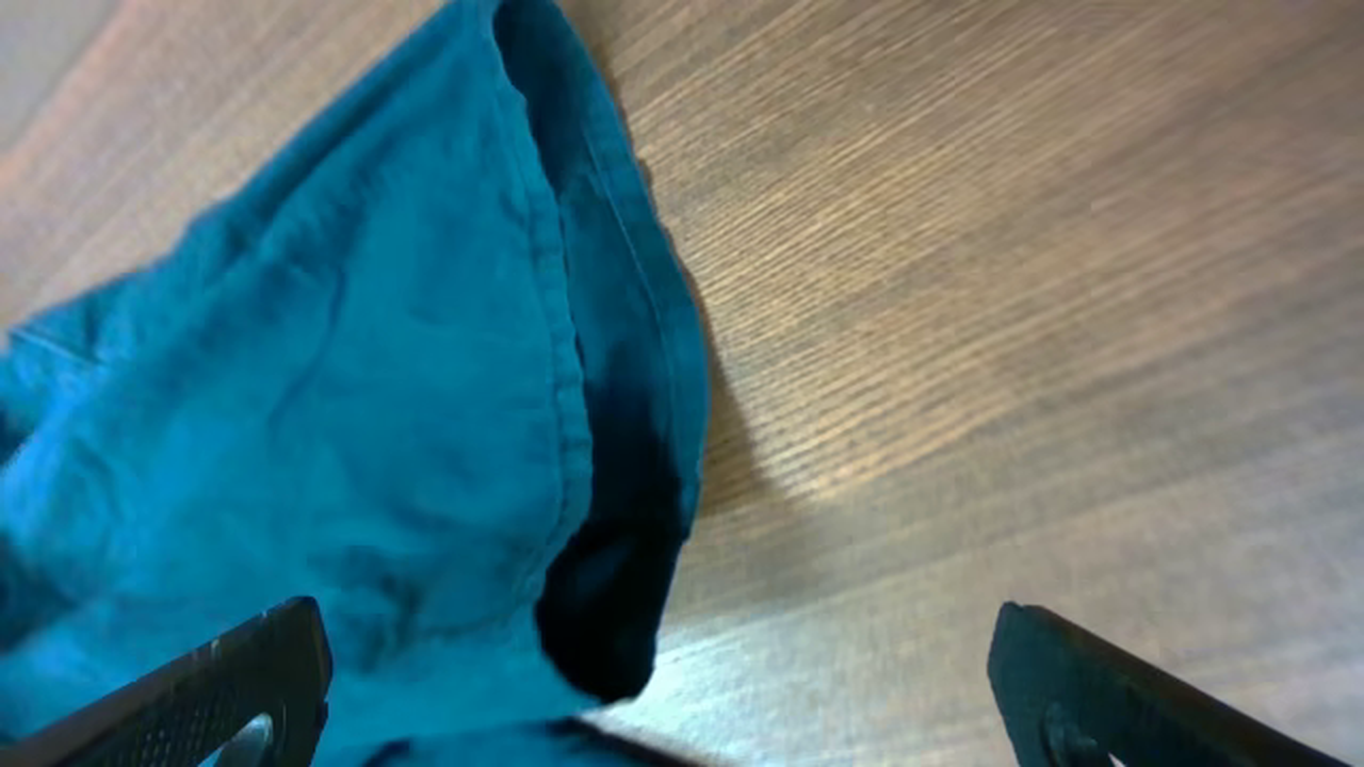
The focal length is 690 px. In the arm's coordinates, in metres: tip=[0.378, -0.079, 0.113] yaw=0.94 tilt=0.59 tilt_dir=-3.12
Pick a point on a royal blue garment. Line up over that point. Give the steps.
Royal blue garment: at (363, 414)
Going straight down, the gripper lands at: (832, 510)
Gap right in the image: about -0.173 m
Gap up in the image: about 0.027 m
Image right, in the arm's axes = (cos(yaw), sin(yaw)) = (cos(0.94), sin(0.94)) = (0.590, 0.808)
Image up, in the arm's axes = (-sin(yaw), cos(yaw)) = (-0.808, 0.590)
Move = gap right * image right + gap up * image up = -0.173 * (0.590, 0.808) + 0.027 * (-0.808, 0.590) = (-0.124, -0.124) m
New position = tip + move = (0.378, -0.079) + (-0.124, -0.124) = (0.254, -0.203) m
Length of the move = sqrt((-0.124)^2 + (-0.124)^2) = 0.175 m
Already lined up (within 0.02 m)? 0.175 >= 0.02, so no
